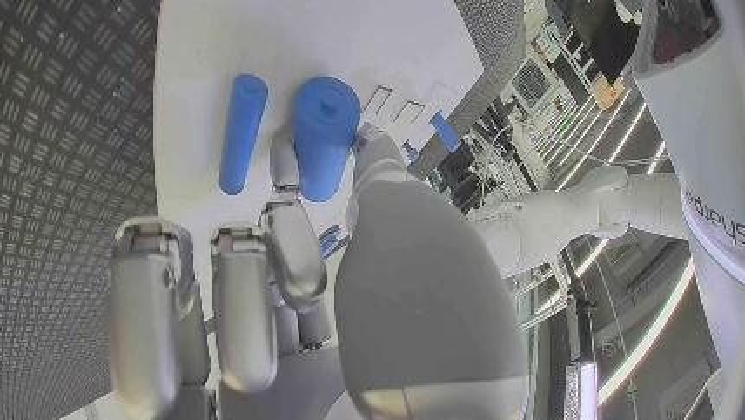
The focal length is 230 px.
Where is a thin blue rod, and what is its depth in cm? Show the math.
Position in the image: (242, 131)
Endpoints: (232, 193), (252, 76)
Apparent size = √((252 - 232)² + (193 - 76)²) = 119 px
Physical size ≈ 4.7 cm
Distance = focal length · physical size / apparent size = 230 · 4.7 / 119 = 9.1 cm
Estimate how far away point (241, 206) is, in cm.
15.2
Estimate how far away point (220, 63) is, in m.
0.075
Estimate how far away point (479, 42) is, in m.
0.215
